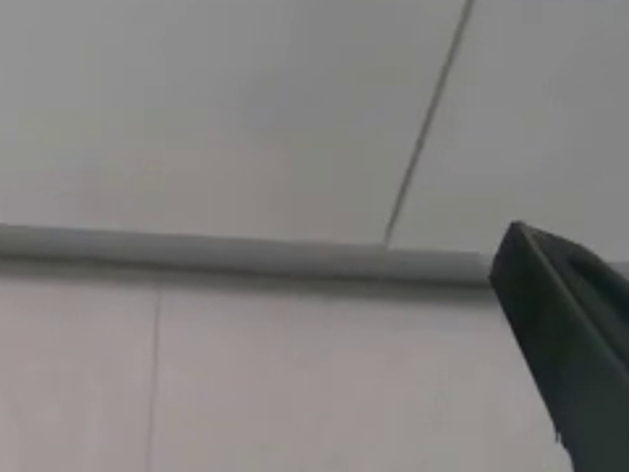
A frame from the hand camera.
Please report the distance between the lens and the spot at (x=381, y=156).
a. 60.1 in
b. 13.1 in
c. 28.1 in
c

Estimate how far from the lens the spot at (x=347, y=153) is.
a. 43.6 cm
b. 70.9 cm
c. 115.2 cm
b

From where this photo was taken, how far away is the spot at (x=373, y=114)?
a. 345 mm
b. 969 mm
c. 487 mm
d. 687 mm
d

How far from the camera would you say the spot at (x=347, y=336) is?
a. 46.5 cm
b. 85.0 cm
b

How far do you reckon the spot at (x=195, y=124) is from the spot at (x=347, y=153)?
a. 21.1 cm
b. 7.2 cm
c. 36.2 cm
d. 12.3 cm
d

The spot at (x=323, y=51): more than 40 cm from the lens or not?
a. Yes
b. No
a

